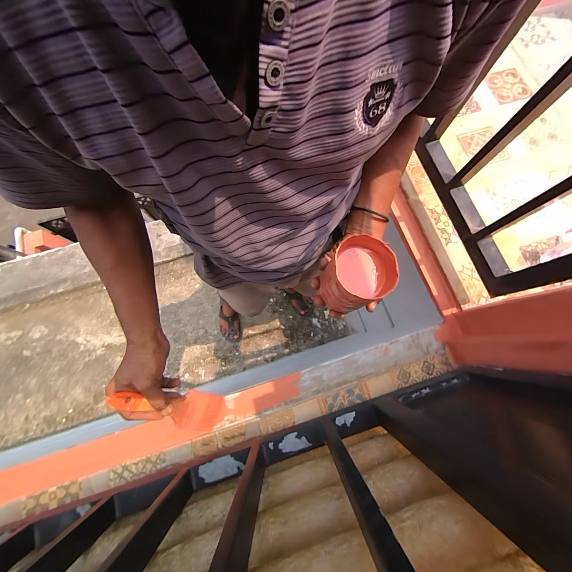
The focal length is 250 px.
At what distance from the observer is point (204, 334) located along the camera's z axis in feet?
4.365

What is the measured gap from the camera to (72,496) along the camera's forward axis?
0.467 m

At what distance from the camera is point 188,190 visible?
222 mm

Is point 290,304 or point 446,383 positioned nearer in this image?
point 446,383

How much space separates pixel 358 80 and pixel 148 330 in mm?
404

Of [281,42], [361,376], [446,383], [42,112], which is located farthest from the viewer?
[361,376]

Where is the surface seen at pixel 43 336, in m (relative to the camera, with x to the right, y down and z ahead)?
(-1.309, 0.271, 1.324)

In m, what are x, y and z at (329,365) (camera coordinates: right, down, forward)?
(0.095, 0.173, 0.533)

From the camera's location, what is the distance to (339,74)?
0.174 metres

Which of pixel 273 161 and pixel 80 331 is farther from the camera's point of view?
pixel 80 331

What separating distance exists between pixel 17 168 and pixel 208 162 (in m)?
0.215

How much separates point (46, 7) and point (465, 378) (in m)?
0.607

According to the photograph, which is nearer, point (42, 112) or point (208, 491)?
point (42, 112)

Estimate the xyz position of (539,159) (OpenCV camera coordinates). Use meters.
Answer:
(0.655, -0.328, 0.634)

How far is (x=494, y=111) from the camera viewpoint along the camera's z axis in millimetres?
659

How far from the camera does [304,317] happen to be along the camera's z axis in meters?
1.356

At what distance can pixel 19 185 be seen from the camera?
10.48 inches

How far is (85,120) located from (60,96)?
0.053 ft

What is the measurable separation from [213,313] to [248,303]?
2.079 feet

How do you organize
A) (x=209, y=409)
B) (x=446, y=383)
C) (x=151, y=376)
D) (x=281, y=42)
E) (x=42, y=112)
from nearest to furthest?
(x=281, y=42)
(x=42, y=112)
(x=151, y=376)
(x=446, y=383)
(x=209, y=409)

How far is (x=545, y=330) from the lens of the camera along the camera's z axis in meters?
0.354

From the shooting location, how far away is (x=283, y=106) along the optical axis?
17.8 cm

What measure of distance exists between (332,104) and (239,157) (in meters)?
0.084
